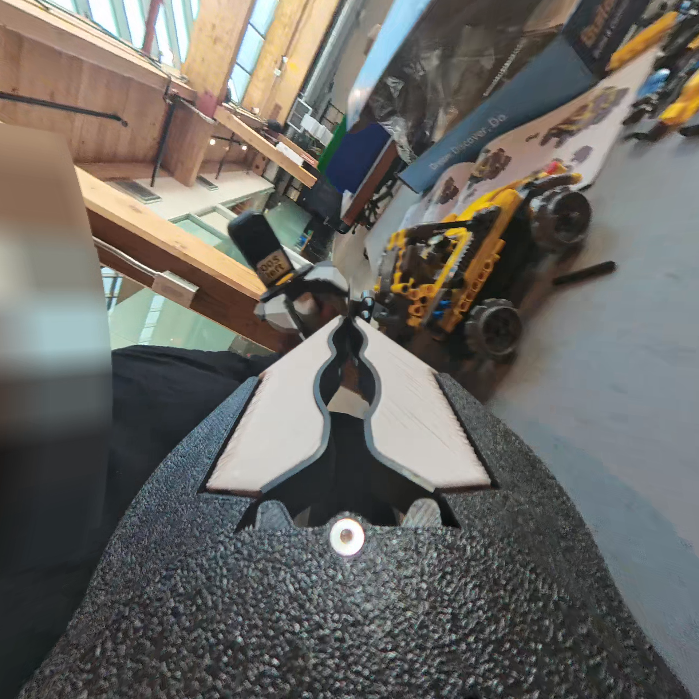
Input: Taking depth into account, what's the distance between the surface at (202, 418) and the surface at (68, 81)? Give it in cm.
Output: 453.8 centimetres.
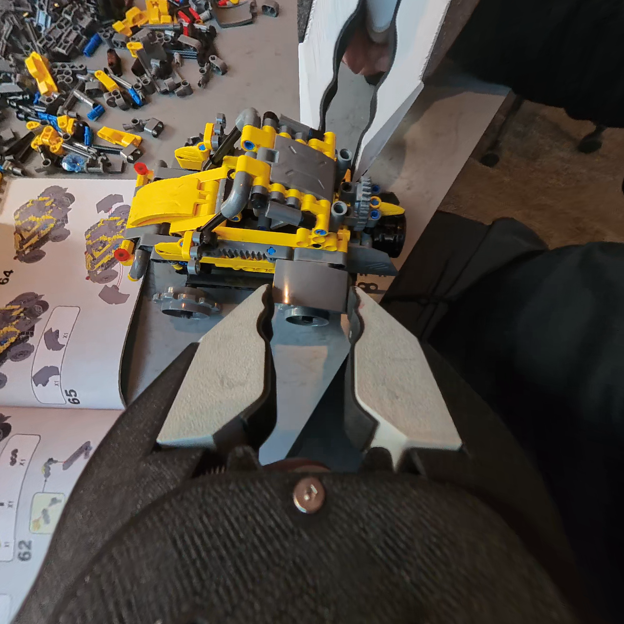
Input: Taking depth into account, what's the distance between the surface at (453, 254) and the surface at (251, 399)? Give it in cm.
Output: 33.6 centimetres.
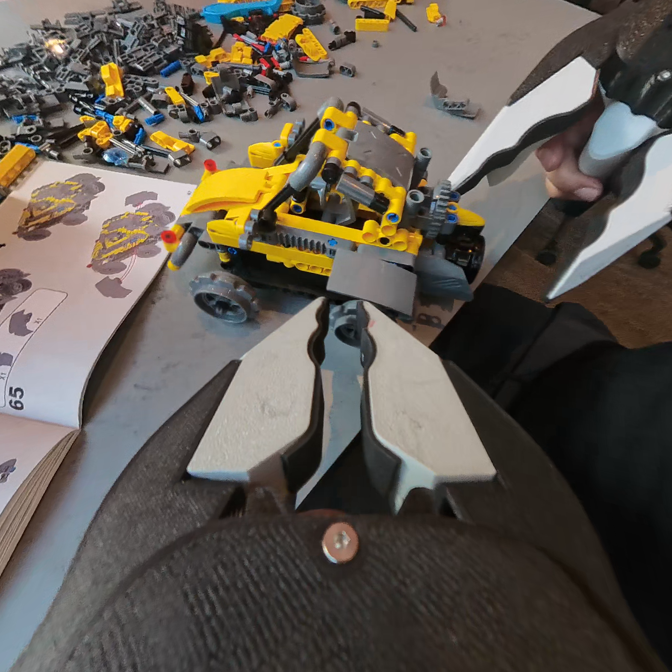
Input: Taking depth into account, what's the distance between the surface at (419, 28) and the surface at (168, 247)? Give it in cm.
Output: 42.2 centimetres.
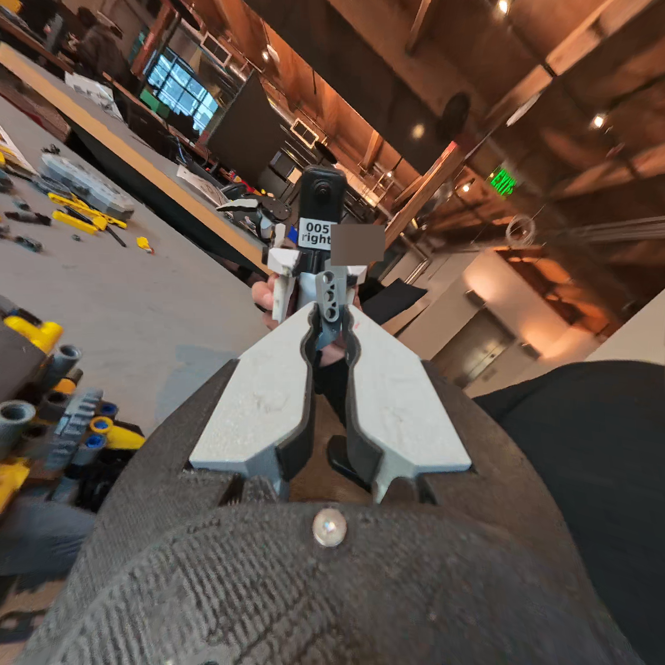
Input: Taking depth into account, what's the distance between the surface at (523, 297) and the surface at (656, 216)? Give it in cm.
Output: 240.5 centimetres.
